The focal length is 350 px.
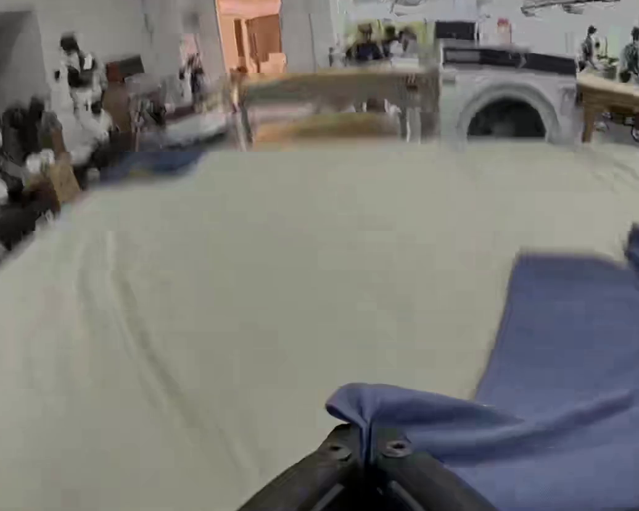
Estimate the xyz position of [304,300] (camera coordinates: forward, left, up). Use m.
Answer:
(0.380, 0.017, -0.049)

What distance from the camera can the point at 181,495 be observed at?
20.6cm

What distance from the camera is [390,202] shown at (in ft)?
1.89

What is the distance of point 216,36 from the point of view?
17.381 ft

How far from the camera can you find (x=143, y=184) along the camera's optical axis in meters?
0.80

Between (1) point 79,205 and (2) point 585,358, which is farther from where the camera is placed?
(1) point 79,205

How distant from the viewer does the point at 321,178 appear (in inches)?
27.62

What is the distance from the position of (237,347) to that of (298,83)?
125.8 centimetres

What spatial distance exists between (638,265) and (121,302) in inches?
26.90

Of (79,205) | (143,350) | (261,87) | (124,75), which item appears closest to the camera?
(143,350)

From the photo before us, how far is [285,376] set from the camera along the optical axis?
0.965 feet

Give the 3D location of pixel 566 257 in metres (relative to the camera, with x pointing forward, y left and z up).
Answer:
(0.383, -0.321, 0.001)

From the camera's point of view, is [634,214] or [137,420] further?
[634,214]

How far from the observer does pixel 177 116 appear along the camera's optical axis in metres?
3.47

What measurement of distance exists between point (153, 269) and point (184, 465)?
30.2 cm

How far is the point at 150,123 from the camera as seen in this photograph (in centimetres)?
381.1

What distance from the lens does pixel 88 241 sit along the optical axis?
56.8cm

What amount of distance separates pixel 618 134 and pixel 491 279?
4.69 metres

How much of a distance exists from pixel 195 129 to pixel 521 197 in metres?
3.60

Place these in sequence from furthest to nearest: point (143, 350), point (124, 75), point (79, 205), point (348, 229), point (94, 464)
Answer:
point (124, 75)
point (79, 205)
point (348, 229)
point (143, 350)
point (94, 464)

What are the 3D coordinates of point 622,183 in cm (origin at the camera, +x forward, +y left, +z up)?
(57.9, -67.1, 17.3)

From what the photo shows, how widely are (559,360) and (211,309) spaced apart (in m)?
0.36

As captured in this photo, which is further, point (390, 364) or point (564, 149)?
point (564, 149)
